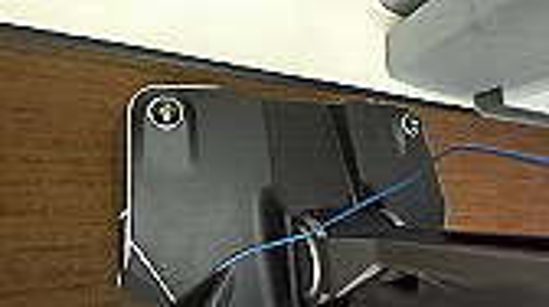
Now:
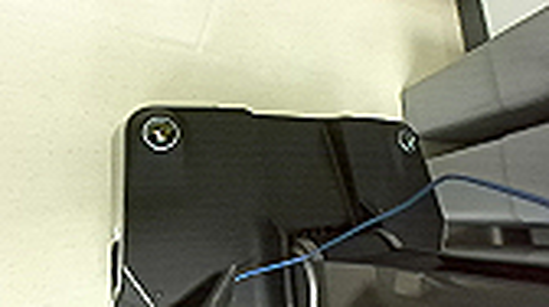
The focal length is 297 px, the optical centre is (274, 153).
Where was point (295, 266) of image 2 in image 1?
[298, 243]
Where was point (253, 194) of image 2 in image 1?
[257, 175]
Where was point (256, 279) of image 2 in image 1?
[258, 256]
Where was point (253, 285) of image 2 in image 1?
[255, 262]
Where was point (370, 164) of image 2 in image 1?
[374, 148]
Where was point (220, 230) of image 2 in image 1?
[225, 209]
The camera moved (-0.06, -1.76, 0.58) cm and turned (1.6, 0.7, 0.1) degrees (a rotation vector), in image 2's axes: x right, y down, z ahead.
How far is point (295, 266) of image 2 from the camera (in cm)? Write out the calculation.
Same point in image 1: (298, 243)
Lens distortion: small
With the camera's turn undone = (298, 243) rotated by (-1.6, -0.7, -0.1) degrees = (295, 252)
Disparity in y = 252 - 266 = -14 px
Pixels from centre = 252 - 153 = 99 px
Depth = (focal length * move down - pixels from centre * move ahead) / disparity = (297 * (-1.76) - 99 * 0.58) / (-14) = (-522.72 - 57.42) / (-14) = -580.14 / (-14) = 41.4 cm
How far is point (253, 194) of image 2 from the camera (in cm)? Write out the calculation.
Same point in image 1: (257, 175)
Lens distortion: small
With the camera's turn undone = (257, 175) rotated by (-1.6, -0.7, -0.1) degrees = (253, 183)
Disparity in y = 183 - 194 = -11 px
Pixels from centre = 183 - 153 = 30 px
Depth = (focal length * move down - pixels from centre * move ahead) / disparity = (297 * (-1.76) - 30 * 0.58) / (-11) = (-522.72 - 17.4) / (-11) = -540.12 / (-11) = 49.1 cm
